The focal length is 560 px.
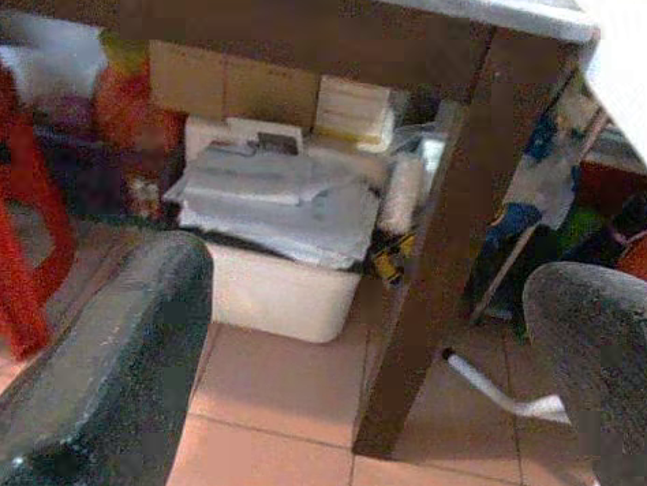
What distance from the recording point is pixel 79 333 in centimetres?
6.9

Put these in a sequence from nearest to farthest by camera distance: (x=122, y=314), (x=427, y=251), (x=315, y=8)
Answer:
(x=122, y=314) < (x=315, y=8) < (x=427, y=251)

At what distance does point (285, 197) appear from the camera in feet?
2.995

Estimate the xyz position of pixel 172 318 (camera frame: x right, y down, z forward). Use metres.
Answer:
(-0.021, 0.011, 0.079)

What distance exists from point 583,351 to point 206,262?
0.064m

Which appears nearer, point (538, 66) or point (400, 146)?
point (538, 66)

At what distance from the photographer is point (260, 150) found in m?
0.994

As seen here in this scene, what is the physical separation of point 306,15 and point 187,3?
96 mm

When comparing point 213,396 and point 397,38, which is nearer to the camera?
point 397,38

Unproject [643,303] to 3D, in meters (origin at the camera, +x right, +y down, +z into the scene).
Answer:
(0.045, 0.008, 0.075)

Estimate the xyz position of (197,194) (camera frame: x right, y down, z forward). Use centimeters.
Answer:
(-20.0, -7.7, 89.3)

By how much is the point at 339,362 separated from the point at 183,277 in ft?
3.102

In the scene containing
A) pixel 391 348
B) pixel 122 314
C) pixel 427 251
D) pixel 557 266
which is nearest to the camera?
pixel 122 314

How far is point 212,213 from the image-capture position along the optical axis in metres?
0.879

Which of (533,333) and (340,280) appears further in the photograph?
(340,280)

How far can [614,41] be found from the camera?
38.8cm

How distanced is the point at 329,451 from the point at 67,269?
553 mm

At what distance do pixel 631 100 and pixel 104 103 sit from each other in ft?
3.187

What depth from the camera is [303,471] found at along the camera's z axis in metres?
0.853

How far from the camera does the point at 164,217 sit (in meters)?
1.209

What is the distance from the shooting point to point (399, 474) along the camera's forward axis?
0.871 m

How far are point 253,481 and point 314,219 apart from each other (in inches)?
16.10

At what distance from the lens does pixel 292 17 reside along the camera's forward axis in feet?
1.446
